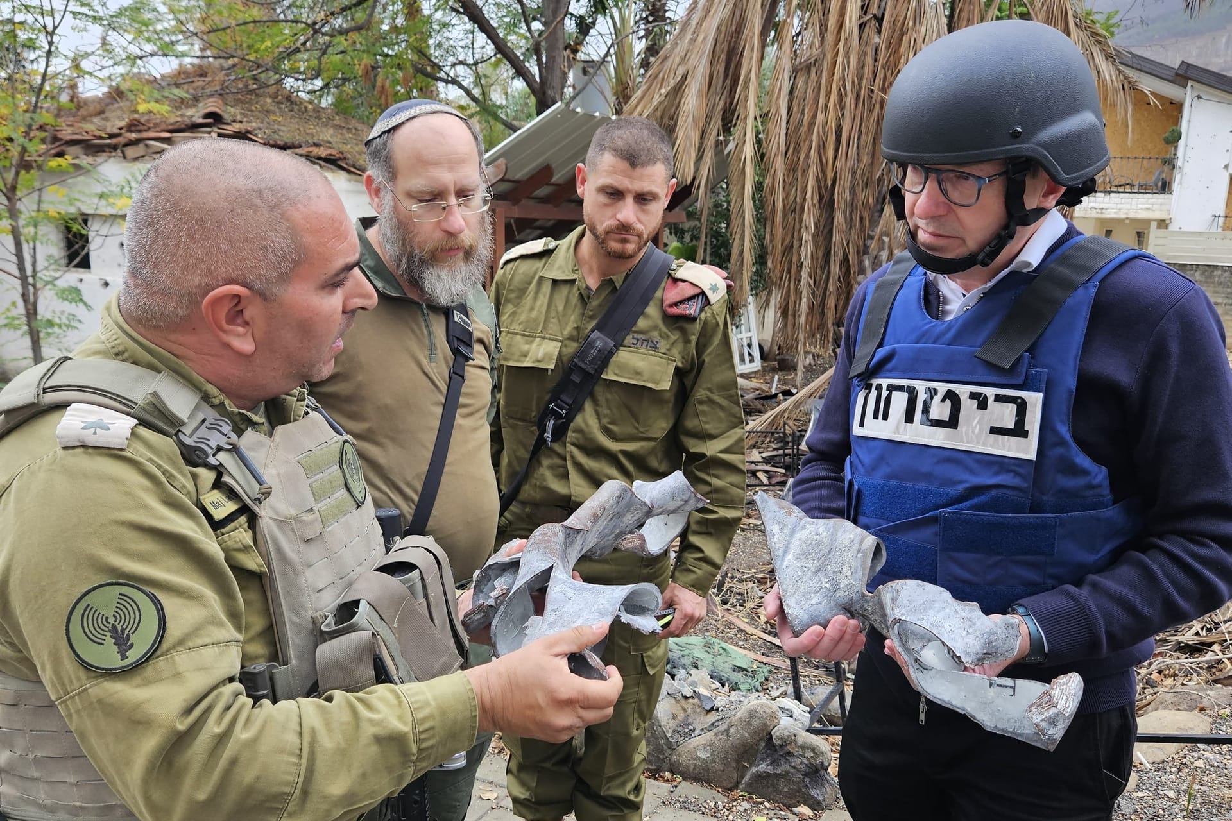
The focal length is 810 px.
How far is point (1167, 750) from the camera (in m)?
3.395
